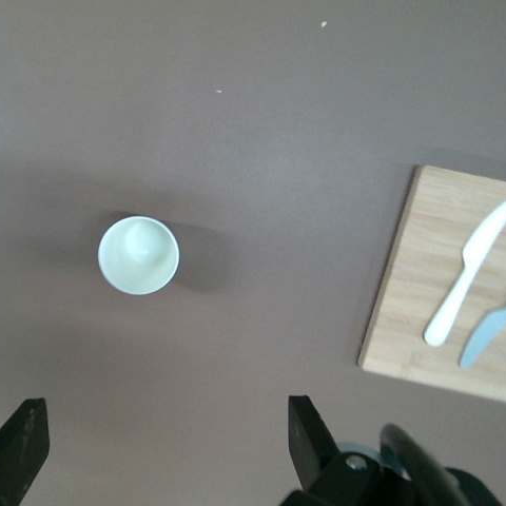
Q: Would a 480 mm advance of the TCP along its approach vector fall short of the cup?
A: Nope
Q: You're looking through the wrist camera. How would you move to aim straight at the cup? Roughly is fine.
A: 48 mm to the left, 28 mm up
